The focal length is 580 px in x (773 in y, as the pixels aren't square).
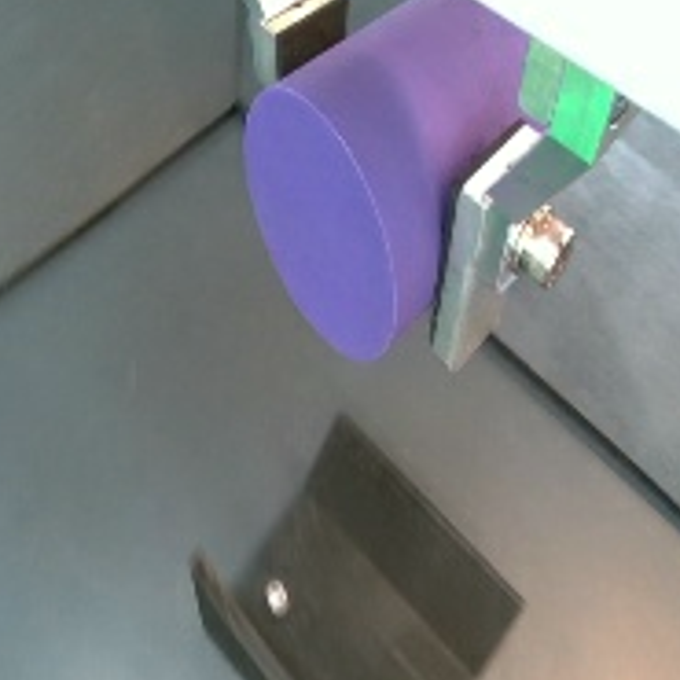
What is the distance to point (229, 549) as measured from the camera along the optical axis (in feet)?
1.02

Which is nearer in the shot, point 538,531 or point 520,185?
point 520,185

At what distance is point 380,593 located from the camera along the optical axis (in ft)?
0.99

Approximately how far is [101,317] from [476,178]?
0.31 meters

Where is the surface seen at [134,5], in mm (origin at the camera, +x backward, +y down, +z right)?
(-399, -172, -141)

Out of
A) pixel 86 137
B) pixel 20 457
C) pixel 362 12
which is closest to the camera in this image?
pixel 20 457

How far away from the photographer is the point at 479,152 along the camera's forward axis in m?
0.13

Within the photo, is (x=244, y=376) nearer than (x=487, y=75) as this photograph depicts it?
No

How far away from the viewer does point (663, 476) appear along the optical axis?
1.146 ft

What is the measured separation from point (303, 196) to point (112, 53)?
0.32 meters

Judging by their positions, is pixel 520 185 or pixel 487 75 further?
pixel 487 75

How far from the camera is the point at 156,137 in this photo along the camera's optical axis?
0.41 metres

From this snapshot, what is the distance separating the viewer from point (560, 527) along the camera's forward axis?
33.9 cm

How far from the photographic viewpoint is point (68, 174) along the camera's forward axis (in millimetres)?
378

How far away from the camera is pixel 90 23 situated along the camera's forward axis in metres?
0.38

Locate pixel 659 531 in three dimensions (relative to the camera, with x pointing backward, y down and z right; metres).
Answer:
(-0.346, 0.088, 0.196)

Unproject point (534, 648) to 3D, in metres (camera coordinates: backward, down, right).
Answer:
(-0.305, 0.125, 0.105)

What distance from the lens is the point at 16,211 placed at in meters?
0.36

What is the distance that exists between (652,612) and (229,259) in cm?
30.9

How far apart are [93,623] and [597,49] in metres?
0.30

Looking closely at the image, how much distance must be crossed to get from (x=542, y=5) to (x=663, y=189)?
1.070 feet

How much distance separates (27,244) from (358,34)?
0.30m

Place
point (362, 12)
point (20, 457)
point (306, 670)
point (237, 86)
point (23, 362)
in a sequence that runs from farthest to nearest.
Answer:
point (237, 86)
point (362, 12)
point (23, 362)
point (20, 457)
point (306, 670)
